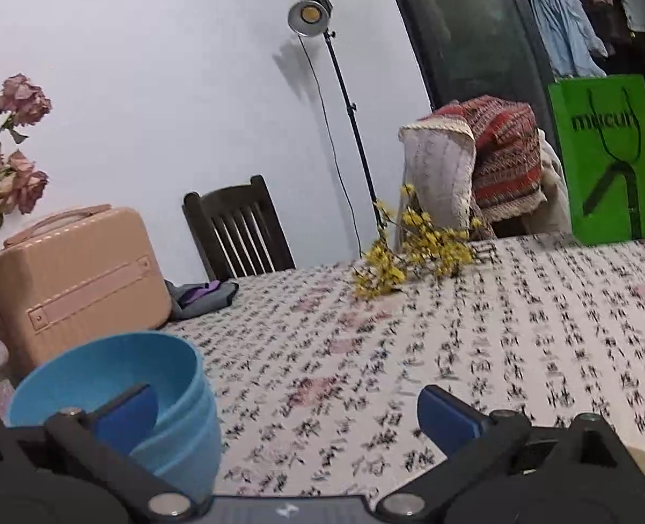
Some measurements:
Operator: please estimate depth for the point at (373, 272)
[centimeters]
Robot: 71.0
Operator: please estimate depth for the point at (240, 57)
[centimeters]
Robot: 143.7
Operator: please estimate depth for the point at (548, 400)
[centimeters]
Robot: 26.4
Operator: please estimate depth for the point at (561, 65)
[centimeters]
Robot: 203.2
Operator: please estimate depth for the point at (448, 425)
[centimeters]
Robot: 10.1
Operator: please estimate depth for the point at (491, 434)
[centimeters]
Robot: 7.7
